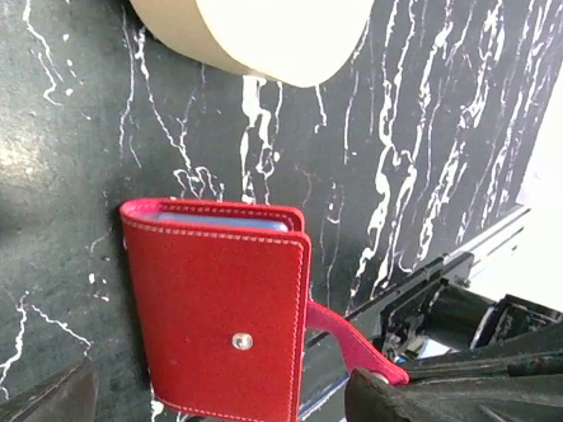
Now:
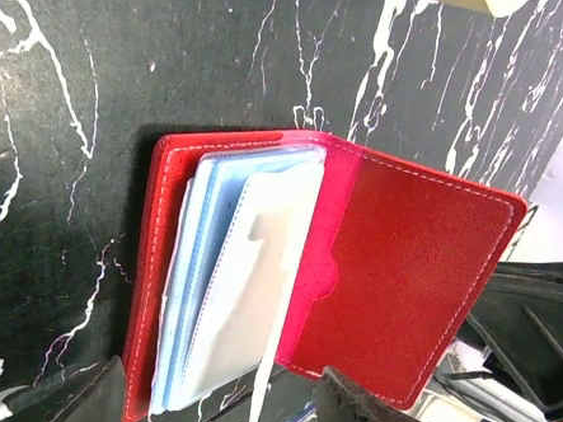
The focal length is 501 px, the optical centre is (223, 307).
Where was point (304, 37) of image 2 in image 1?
[167, 121]
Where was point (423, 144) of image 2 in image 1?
[339, 176]
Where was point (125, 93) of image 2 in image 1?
[11, 189]
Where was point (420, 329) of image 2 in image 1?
moved
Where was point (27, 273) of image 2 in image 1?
out of view
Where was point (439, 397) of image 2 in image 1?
hidden
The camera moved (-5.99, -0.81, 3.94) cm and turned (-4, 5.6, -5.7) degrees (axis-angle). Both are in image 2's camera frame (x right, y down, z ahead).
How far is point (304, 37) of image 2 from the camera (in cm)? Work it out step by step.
Same point in image 1: (167, 121)
Lens distortion: small
Corrected for the turn = (167, 121) rotated by (4, -5.6, 5.7) degrees = (136, 70)
Shift in x = 136 − 304 = -168 px
Pixels from centre = 136 − 223 = -87 px
Depth = (focal length × move right − pixels from centre × move ahead) ÷ shift = (501 × (-5.99) − (-87) × 3.94) ÷ (-168) = (-3000.99 − (-342.78)) ÷ (-168) = -2658.21 ÷ (-168) = 15.8 cm
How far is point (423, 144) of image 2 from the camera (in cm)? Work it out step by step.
Same point in image 1: (339, 176)
Lens distortion: small
Corrected for the turn = (339, 176) rotated by (4, -5.6, 5.7) degrees = (304, 151)
Shift in x = 304 − 423 = -119 px
Pixels from centre = 304 − 223 = 81 px
Depth = (focal length × move right − pixels from centre × move ahead) ÷ shift = (501 × (-5.99) − 81 × 3.94) ÷ (-119) = (-3000.99 − 319.14) ÷ (-119) = -3320.13 ÷ (-119) = 27.9 cm
